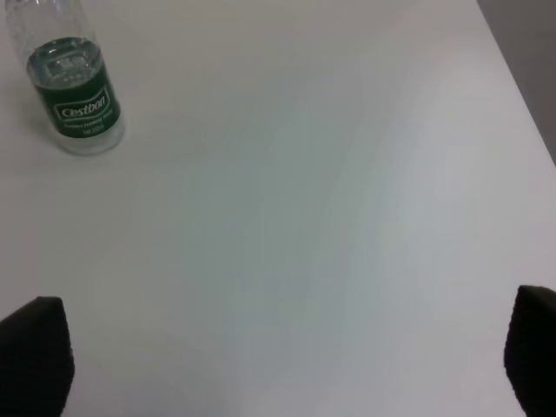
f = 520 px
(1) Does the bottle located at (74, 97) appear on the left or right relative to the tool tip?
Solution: left
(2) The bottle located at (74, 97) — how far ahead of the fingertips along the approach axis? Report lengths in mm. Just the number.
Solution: 266
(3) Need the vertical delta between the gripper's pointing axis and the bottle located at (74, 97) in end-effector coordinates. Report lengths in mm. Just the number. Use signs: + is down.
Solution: -8
